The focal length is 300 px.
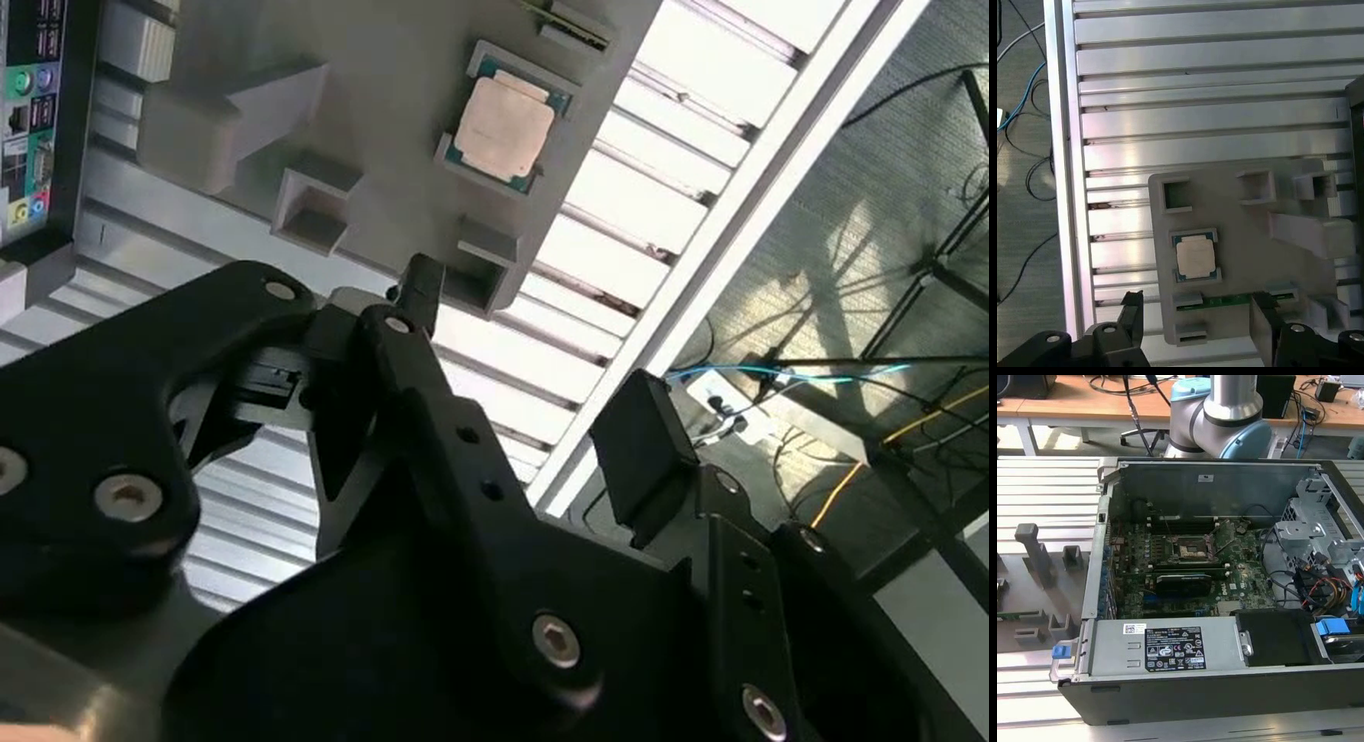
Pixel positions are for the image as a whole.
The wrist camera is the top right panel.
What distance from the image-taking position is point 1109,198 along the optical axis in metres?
0.370

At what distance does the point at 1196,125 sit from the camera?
376 millimetres

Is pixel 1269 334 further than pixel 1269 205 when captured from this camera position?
No

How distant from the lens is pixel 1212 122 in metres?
0.377

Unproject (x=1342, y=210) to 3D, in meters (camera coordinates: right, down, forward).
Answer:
(0.204, 0.034, 0.378)

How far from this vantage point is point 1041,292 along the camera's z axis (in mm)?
1179

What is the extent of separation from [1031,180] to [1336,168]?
113.1 centimetres

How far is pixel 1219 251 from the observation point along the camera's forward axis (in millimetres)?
365

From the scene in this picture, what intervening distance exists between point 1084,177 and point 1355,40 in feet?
1.261

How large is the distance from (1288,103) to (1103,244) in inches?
11.39

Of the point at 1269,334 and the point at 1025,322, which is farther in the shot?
the point at 1025,322

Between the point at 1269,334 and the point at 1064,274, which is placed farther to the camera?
the point at 1064,274

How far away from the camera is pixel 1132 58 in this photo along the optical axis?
1.234ft

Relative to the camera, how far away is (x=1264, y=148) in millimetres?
377

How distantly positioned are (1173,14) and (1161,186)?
0.728 ft

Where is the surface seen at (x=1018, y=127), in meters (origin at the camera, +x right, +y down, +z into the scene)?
(-0.643, -0.223, 1.194)

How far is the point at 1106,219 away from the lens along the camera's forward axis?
369mm
